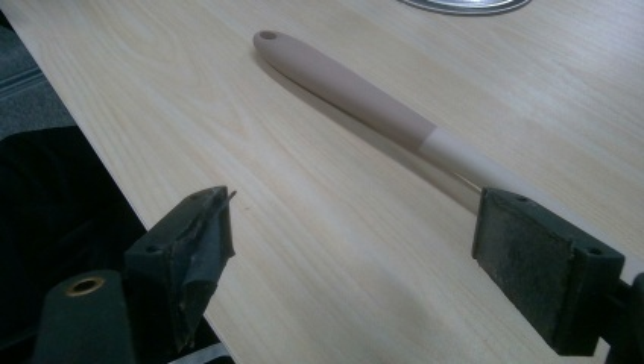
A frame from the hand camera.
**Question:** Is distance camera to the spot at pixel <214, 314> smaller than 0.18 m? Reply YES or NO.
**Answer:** YES

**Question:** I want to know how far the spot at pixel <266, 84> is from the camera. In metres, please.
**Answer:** ~0.200 m

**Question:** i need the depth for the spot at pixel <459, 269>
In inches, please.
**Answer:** ~5.7 in

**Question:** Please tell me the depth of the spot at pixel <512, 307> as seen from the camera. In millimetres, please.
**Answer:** ~136 mm

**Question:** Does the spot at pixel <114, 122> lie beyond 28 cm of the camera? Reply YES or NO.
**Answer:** NO

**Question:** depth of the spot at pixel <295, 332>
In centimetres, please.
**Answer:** ~12.8 cm

